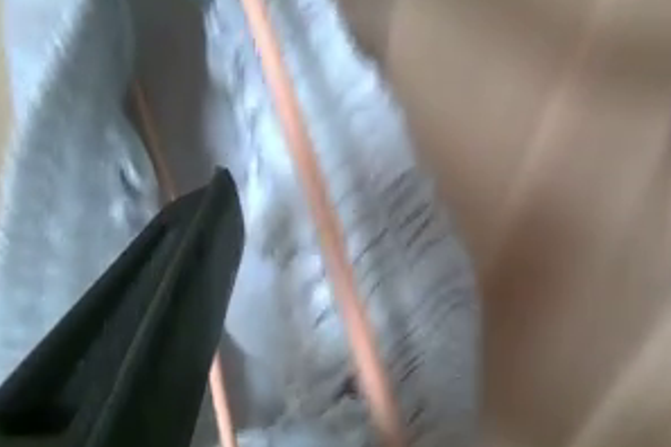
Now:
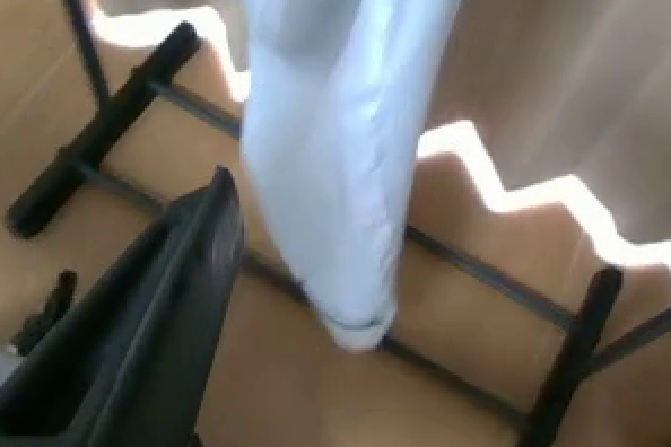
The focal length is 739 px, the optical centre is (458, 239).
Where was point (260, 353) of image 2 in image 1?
out of view
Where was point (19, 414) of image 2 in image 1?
on the gripper
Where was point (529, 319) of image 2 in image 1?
out of view
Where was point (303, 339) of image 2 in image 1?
out of view
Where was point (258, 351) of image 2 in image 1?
out of view
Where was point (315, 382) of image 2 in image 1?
out of view
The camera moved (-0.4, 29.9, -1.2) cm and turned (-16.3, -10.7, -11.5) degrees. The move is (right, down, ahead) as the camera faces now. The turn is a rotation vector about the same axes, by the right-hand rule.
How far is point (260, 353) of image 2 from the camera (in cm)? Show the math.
Match in image 1: out of view, so can't triangulate
Estimated depth ~ 102.4 cm
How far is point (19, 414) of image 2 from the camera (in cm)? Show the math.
Match in image 1: it moves with the camera, so can't triangulate
Estimated depth ~ 12.0 cm
